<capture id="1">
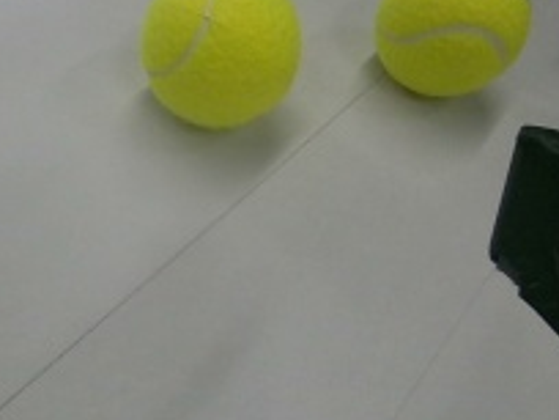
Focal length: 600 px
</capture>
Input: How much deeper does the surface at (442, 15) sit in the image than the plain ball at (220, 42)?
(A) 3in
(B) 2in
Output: B
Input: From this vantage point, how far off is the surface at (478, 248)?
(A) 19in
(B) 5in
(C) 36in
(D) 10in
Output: D
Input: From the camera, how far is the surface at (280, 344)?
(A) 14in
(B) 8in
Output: B
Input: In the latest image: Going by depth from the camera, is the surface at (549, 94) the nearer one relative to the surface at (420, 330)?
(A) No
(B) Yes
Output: A
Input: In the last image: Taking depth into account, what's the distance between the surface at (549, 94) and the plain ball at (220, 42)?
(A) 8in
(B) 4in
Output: A
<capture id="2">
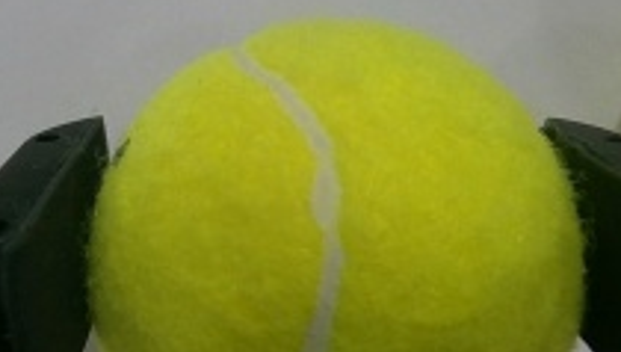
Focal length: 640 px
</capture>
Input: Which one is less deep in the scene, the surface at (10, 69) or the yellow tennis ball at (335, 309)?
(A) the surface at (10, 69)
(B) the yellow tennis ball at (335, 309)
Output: B
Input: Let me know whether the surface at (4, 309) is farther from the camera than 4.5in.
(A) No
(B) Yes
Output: A
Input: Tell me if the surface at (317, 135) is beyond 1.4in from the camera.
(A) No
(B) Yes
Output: B
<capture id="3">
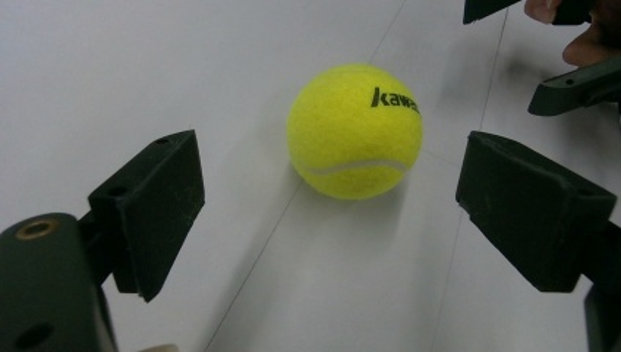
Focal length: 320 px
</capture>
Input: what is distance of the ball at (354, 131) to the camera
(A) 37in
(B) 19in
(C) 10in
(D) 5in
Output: D
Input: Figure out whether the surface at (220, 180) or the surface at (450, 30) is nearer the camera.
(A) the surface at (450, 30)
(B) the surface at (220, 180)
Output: B
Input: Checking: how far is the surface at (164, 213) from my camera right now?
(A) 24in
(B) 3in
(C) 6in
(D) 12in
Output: B
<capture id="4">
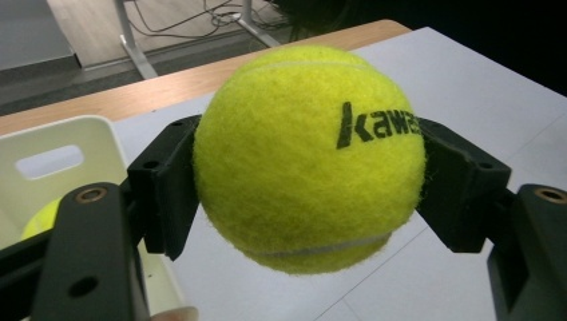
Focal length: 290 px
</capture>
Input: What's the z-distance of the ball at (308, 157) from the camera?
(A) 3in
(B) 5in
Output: A
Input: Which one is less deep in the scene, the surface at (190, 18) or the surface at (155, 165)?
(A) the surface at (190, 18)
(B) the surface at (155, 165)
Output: B
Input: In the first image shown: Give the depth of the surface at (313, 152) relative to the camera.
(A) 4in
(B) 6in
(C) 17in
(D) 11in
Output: D
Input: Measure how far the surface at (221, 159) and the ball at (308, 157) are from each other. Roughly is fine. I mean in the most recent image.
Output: 1in.
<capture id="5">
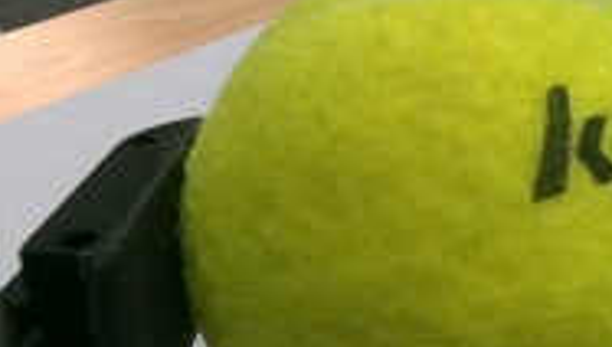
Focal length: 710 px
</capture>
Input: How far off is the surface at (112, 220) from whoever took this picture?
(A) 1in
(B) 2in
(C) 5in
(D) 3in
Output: D
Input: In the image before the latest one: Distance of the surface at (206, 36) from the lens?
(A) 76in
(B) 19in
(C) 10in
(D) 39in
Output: A
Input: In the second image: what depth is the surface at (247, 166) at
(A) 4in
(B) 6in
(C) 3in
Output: C
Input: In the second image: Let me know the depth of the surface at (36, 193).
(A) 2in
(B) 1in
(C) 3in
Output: C
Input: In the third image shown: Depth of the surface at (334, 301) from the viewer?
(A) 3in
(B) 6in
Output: B
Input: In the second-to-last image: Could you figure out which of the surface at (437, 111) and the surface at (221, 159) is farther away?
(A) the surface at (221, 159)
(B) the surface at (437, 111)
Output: B
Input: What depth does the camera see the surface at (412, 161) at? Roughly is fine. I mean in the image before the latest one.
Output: 3in.
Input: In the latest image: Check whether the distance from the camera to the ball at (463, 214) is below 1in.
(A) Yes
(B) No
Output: B
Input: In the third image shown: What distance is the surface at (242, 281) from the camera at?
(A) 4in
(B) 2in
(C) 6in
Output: C
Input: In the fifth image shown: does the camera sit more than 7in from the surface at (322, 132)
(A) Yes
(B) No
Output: B
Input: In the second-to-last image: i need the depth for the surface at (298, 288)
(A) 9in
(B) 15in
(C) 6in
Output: A
